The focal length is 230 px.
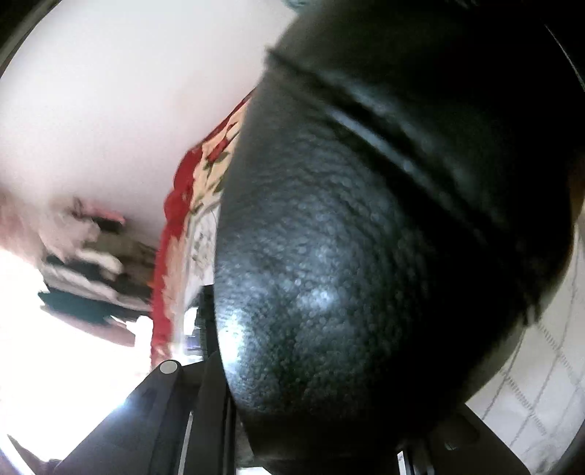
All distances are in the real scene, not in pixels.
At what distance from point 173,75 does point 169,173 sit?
27.43 inches

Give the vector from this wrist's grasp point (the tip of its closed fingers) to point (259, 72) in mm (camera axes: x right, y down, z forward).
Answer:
(-164, -856, 679)

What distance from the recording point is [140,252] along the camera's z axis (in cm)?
153.2

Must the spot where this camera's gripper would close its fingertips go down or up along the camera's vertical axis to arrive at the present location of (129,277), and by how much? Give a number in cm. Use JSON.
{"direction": "down", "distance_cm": 19.6}

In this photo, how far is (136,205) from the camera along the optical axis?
1477 mm

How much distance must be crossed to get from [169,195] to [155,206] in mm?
786

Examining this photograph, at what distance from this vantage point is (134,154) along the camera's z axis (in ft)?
3.560

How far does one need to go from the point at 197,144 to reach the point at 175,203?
18.24 inches

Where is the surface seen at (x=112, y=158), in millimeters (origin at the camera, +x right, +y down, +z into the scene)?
(-1224, -596, 1056)

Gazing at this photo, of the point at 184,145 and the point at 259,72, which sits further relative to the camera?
the point at 184,145

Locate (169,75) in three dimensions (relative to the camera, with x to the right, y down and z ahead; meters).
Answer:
(-0.606, -0.839, 0.728)

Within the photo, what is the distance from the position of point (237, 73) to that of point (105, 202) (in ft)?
4.945

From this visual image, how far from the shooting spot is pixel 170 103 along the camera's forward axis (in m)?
0.872

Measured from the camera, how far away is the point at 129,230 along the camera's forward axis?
1.632m

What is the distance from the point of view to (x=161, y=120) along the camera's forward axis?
0.945m

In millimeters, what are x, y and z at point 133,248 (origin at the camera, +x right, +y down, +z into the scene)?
(-1261, 9, 1444)

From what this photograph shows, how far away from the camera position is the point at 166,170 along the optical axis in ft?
4.134

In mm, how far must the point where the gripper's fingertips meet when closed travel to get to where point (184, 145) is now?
1354

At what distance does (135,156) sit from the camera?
3.613ft

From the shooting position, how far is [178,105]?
895 mm

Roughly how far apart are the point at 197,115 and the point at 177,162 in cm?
37.4

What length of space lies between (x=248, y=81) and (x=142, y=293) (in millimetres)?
1567
